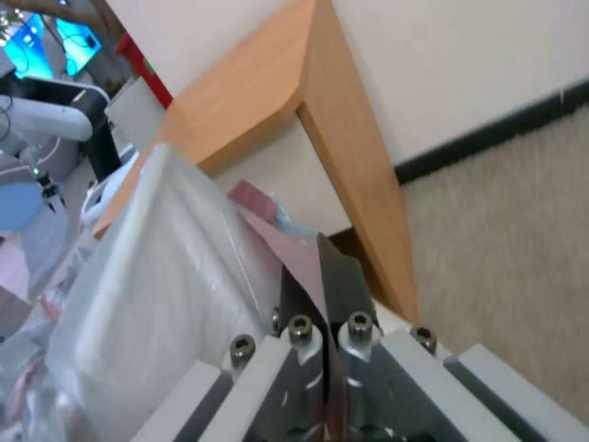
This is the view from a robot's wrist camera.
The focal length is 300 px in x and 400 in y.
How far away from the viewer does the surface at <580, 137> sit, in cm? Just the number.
60.9

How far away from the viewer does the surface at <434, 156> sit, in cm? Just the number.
77.5

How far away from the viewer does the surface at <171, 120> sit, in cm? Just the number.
60.7

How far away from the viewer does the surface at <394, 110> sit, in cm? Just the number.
74.0

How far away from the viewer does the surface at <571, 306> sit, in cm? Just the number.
47.9

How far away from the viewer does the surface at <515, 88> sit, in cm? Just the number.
68.2

